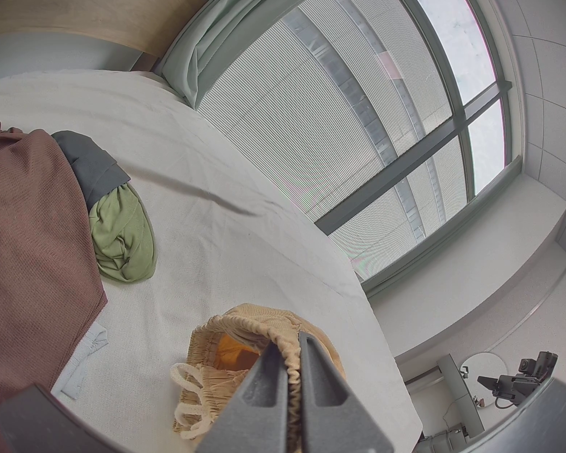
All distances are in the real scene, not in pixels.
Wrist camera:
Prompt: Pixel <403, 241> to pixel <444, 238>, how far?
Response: 504 millimeters or so.

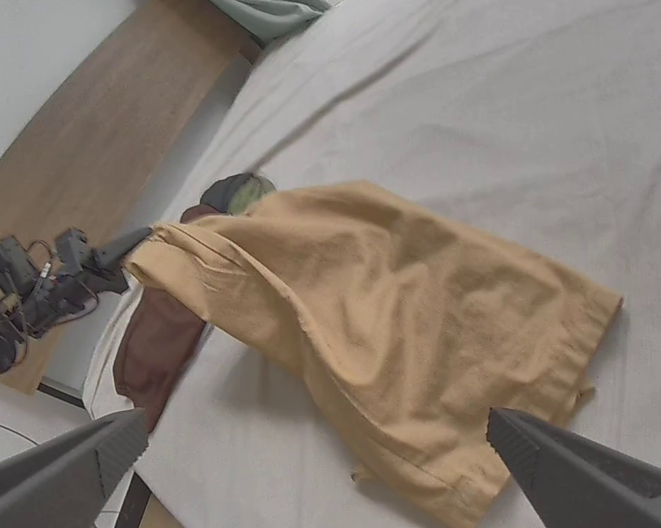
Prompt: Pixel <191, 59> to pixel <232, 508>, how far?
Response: 1332 millimeters or so.

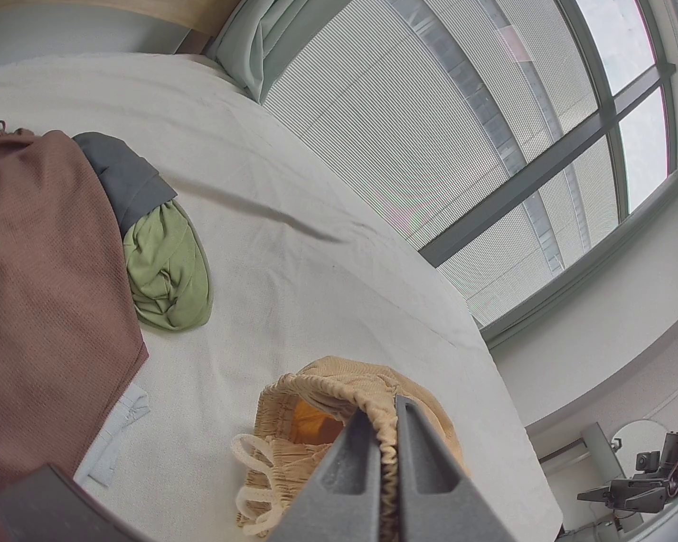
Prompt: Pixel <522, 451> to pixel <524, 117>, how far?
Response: 1636 millimeters or so.

